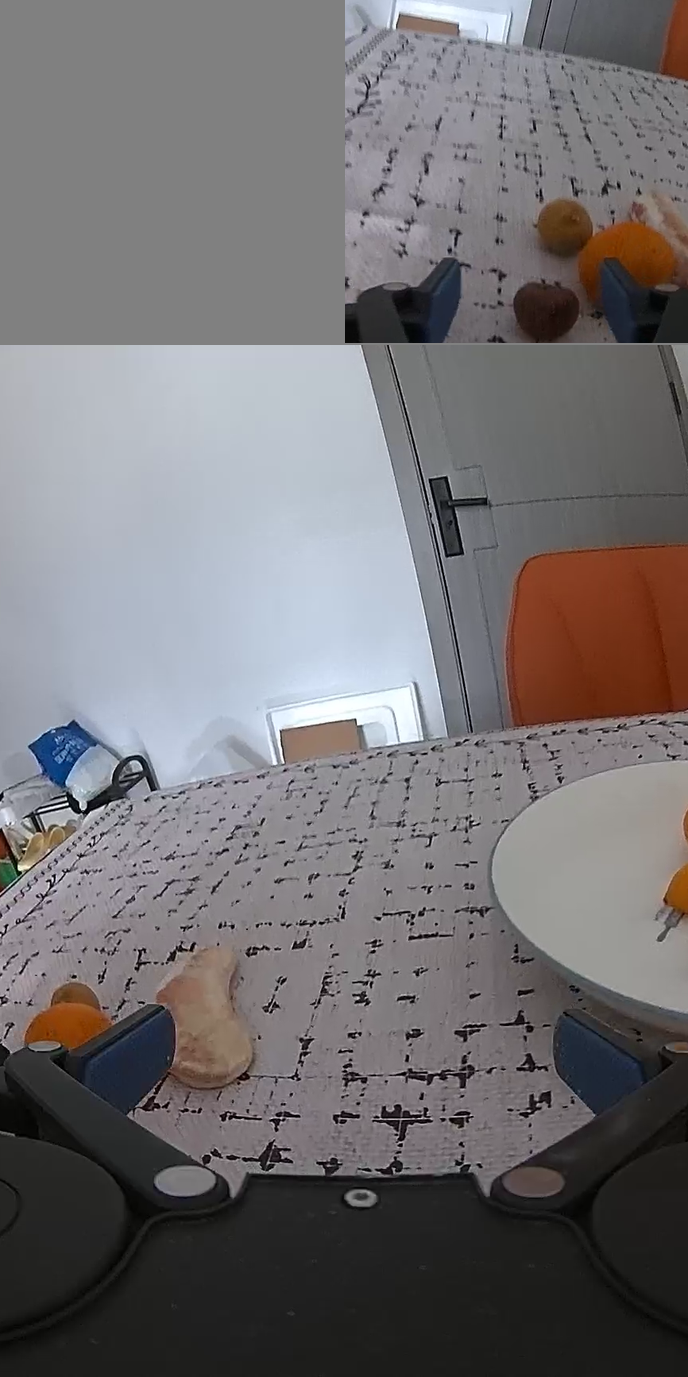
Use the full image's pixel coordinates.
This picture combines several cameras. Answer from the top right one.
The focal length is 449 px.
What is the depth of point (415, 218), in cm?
21.5
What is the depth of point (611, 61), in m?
1.768
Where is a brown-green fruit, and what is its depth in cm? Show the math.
Pixel: (563, 226)
Edge pixels: (542, 247), (584, 206)
Span in pixels = √((584 - 542)² + (247 - 206)²) = 59 px
True span ≈ 2.9 cm
Distance from the camera = focal length × true span / span in pixels = 449 × 2.9 / 59 = 22.1 cm
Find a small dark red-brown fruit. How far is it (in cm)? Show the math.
Pixel: (544, 309)
Edge pixels: (514, 315), (579, 306)
Span in pixels = √((579 - 514)² + (315 - 306)²) = 66 px
True span ≈ 2.6 cm
Distance from the camera = focal length × true span / span in pixels = 449 × 2.6 / 66 = 17.7 cm
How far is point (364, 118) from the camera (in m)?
0.293
